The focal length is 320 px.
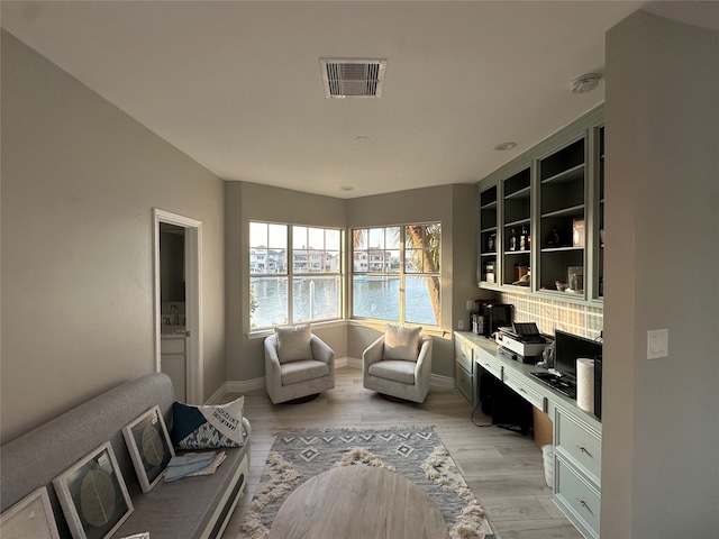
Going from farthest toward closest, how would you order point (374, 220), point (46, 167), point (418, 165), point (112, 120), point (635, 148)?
point (374, 220)
point (418, 165)
point (112, 120)
point (46, 167)
point (635, 148)

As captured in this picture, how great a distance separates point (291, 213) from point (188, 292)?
5.81ft

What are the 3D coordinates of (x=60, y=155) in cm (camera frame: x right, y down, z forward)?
(-159, -60, 167)

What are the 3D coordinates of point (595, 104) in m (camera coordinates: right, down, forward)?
(1.55, -1.08, 2.06)

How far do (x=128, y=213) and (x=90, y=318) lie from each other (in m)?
0.78

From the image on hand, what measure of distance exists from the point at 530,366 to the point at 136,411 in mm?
2927

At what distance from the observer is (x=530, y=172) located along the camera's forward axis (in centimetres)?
289

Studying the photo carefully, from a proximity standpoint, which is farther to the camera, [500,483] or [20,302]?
[500,483]

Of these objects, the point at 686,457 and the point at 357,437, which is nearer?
the point at 686,457

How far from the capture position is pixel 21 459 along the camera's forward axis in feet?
4.09

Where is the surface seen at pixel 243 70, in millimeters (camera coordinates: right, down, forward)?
(-620, -1064, 1684)

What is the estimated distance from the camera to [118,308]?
6.94 ft

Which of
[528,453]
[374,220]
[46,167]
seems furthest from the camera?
[374,220]

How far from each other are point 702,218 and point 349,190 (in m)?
3.60

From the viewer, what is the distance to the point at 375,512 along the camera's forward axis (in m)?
1.56

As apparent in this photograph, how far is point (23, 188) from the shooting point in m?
1.48

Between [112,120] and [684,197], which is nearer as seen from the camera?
[684,197]

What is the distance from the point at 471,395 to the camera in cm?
357

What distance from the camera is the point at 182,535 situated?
1437 mm

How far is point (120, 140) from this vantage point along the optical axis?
2.15 metres

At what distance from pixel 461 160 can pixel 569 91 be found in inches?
51.4

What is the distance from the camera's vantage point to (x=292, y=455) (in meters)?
2.67

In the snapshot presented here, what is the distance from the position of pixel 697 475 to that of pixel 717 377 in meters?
0.45
